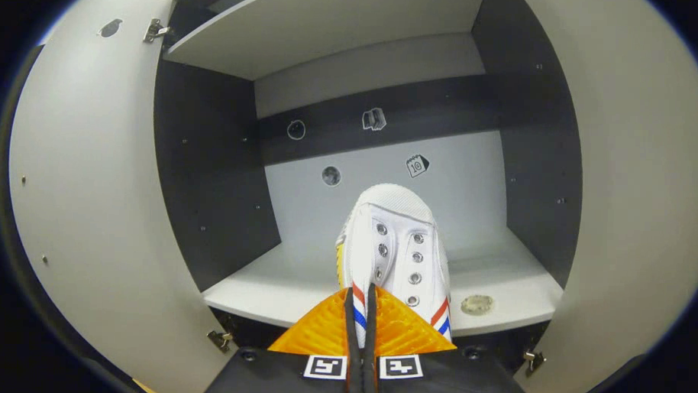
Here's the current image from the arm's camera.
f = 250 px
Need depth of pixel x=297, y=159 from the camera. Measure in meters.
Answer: 0.496 m
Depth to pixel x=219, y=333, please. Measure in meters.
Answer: 0.308 m
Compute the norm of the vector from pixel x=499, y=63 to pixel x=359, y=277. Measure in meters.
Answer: 0.373 m
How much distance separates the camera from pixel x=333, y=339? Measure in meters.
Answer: 0.088 m
